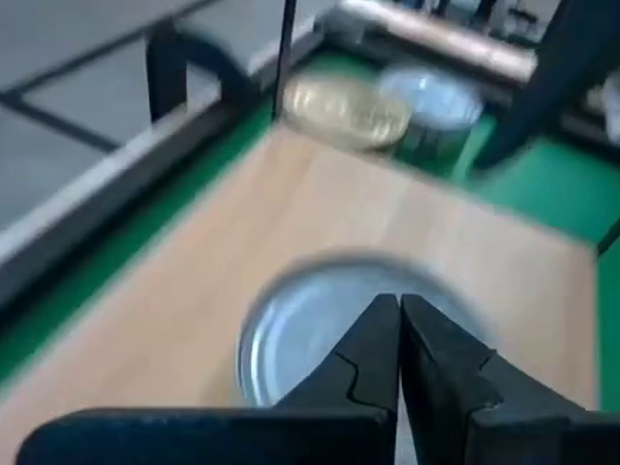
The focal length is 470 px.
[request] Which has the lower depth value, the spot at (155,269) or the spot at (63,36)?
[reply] the spot at (155,269)
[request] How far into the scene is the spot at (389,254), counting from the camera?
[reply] 22 cm
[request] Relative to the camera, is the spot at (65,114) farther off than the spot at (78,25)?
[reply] no
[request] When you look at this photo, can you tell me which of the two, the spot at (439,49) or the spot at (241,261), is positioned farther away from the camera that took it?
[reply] the spot at (439,49)
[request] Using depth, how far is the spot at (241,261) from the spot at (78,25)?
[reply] 238 cm
